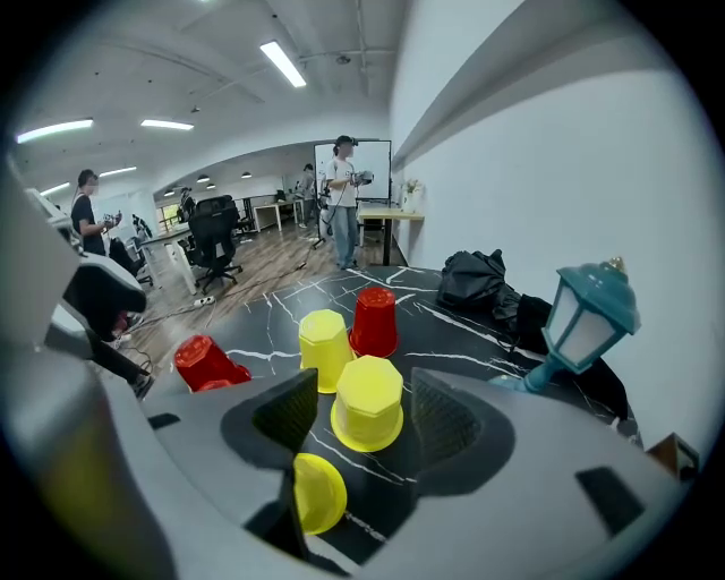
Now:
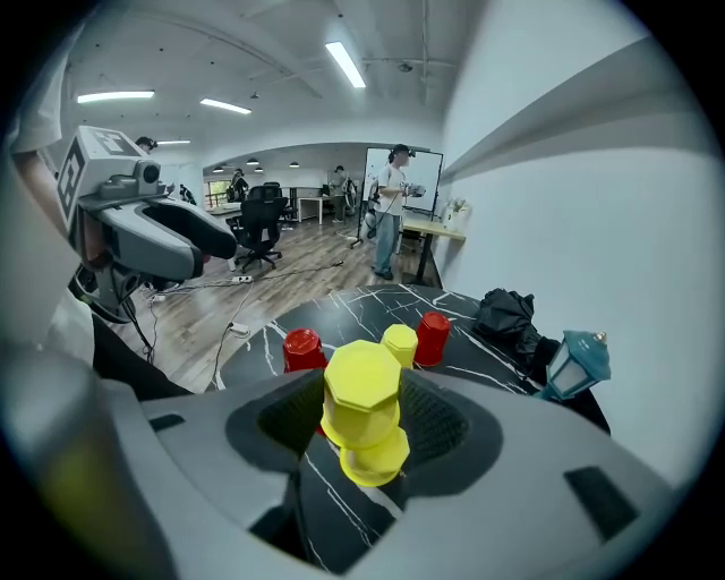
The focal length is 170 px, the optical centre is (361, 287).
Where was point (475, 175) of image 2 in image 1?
[424, 153]
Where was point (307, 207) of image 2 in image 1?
[264, 216]
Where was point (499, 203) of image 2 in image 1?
[450, 174]
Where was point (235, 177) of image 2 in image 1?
[183, 197]
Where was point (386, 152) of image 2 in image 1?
[331, 146]
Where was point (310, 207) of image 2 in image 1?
[268, 215]
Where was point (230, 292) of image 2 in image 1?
[194, 317]
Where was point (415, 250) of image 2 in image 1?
[379, 240]
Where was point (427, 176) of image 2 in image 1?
[378, 164]
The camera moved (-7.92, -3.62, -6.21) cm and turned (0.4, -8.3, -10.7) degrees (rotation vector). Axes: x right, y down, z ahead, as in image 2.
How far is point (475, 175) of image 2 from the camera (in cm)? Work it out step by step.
Same point in image 1: (424, 153)
Lens distortion: too large to triangulate
Depth by eye ≈ 125.9 cm
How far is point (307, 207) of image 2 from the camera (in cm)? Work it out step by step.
Same point in image 1: (264, 216)
Lens distortion: too large to triangulate
Depth by eye ≈ 449.3 cm
